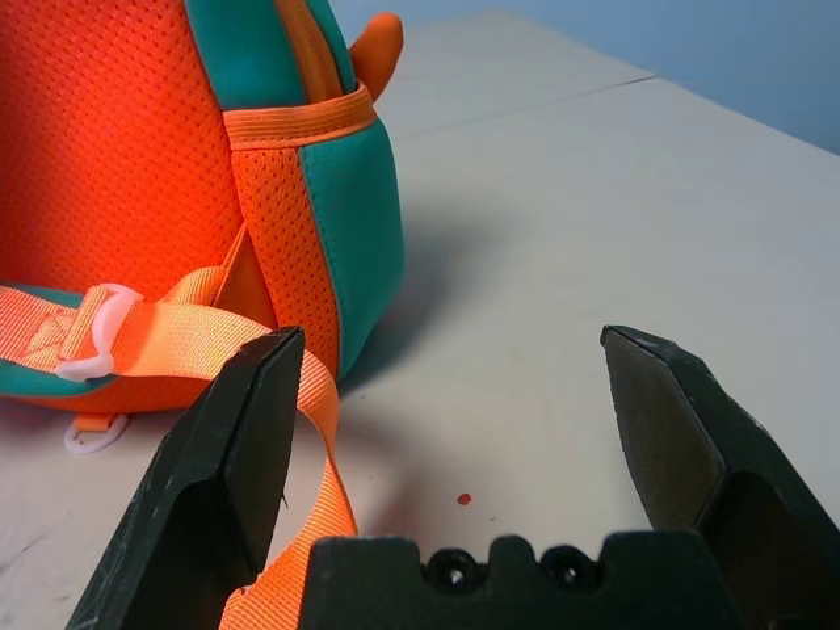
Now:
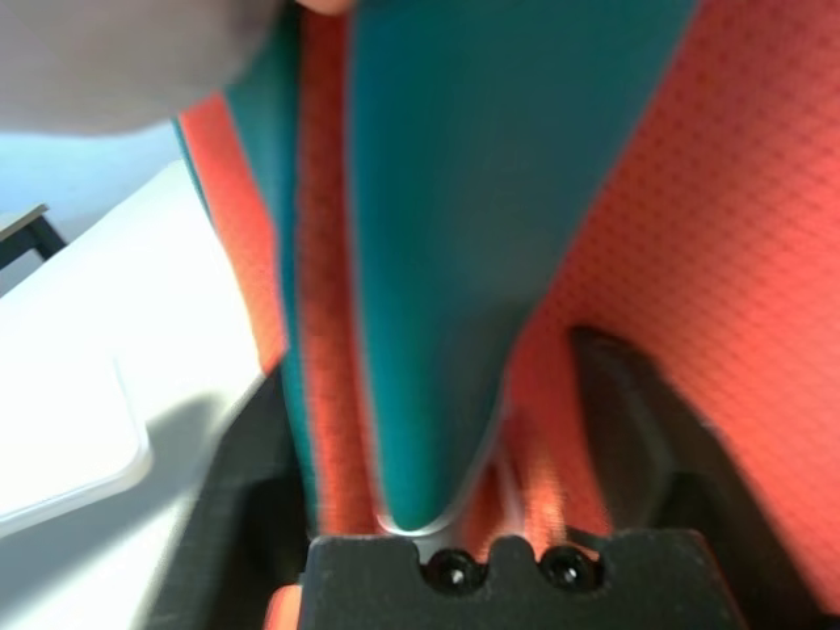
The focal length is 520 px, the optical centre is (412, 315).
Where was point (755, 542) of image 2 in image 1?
on the gripper
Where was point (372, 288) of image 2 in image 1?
out of view
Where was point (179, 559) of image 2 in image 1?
on the gripper
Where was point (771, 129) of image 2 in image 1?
out of view
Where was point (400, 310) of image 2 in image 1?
out of view
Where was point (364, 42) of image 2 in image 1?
out of view
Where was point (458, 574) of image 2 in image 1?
on the gripper
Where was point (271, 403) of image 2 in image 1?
on the gripper
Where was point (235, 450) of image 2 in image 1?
on the gripper
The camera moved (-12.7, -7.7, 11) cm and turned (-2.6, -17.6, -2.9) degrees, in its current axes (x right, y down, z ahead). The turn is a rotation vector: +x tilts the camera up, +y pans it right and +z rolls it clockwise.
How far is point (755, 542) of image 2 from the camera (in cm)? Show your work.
Same point in image 1: it moves with the camera, so can't triangulate
Estimated depth ≈ 6.5 cm
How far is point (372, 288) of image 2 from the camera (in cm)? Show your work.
Same point in image 1: out of view, so can't triangulate
Estimated depth ≈ 7.5 cm
